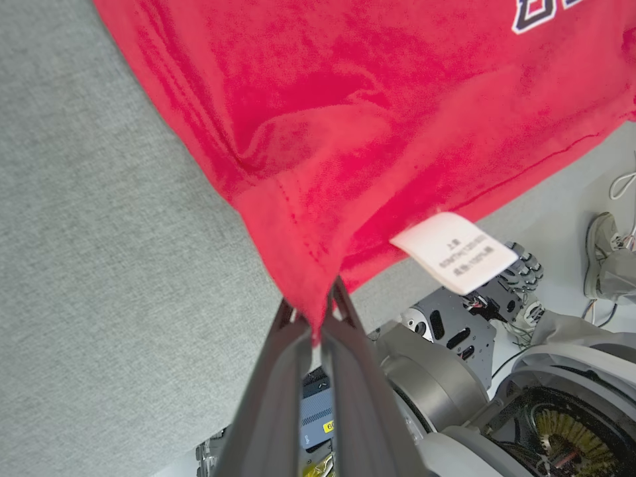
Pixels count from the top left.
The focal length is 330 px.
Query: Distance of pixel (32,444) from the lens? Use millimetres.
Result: ~140 millimetres.
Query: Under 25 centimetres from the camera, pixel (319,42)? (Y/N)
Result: Y.
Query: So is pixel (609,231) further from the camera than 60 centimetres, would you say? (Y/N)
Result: Y.
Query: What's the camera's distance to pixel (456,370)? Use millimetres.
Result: ~406 millimetres.
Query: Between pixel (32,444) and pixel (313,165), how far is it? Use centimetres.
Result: ~18.1 centimetres.
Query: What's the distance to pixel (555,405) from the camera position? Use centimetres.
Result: ~31.9 centimetres.
